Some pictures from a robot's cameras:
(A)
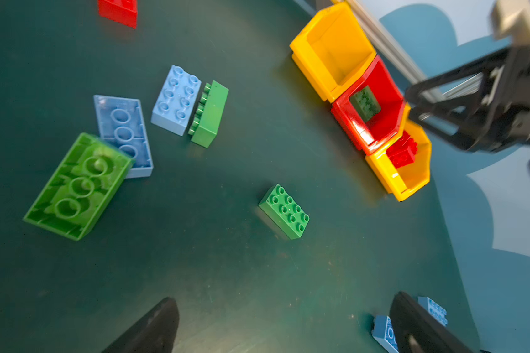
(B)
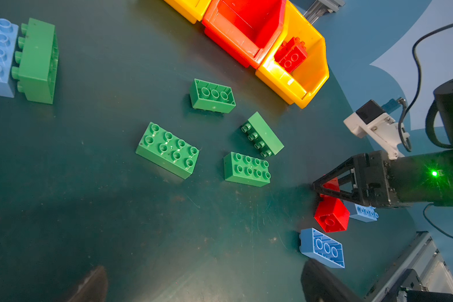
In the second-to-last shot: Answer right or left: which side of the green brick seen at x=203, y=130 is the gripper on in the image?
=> Right
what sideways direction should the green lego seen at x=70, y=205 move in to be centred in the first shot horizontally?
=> Right
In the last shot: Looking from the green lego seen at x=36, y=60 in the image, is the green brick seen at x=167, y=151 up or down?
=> Down
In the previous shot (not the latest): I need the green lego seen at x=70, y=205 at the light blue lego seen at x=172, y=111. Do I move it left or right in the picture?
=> Right
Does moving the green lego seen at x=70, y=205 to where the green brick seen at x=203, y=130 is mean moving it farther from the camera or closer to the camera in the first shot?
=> Farther
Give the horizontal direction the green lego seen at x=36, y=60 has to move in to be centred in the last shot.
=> Right
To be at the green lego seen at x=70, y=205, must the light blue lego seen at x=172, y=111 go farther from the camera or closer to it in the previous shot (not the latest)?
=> Closer
